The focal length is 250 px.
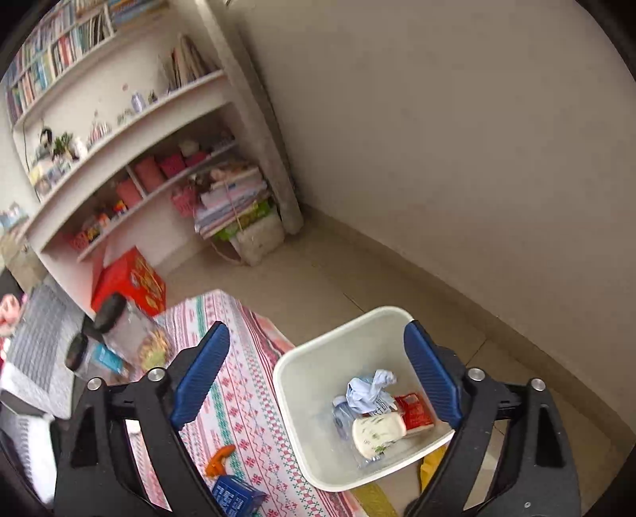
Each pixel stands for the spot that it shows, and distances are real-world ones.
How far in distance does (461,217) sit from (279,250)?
74.4cm

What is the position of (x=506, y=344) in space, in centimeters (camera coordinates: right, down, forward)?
(44.5, 20.0, 42.7)

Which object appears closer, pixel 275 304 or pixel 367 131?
pixel 367 131

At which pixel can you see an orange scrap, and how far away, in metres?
[218,459], 0.230 metres

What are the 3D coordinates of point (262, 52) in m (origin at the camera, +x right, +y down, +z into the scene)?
(-0.187, -0.700, 0.592)

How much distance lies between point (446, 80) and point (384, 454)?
671mm

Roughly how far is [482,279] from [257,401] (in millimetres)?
485

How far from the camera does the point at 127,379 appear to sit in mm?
372

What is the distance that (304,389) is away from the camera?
371 millimetres

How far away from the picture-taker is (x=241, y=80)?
0.62 meters

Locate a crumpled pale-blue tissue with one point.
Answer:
(369, 388)

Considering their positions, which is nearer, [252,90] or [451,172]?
[451,172]

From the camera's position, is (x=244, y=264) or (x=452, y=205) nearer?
(x=452, y=205)

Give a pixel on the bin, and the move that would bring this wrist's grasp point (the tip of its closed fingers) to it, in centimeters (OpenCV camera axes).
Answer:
(290, 382), offset (-4.4, 15.3, 21.4)

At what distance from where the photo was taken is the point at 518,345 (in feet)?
1.28

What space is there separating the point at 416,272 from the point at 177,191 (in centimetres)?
108.4

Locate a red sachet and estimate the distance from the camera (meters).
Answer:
(415,412), 0.371 meters

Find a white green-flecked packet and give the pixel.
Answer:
[377, 434]

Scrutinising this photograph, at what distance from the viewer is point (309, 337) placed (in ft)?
2.23

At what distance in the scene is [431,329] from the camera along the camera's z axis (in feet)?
1.85

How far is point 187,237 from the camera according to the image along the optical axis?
3.909ft

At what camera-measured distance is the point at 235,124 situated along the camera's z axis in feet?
2.73
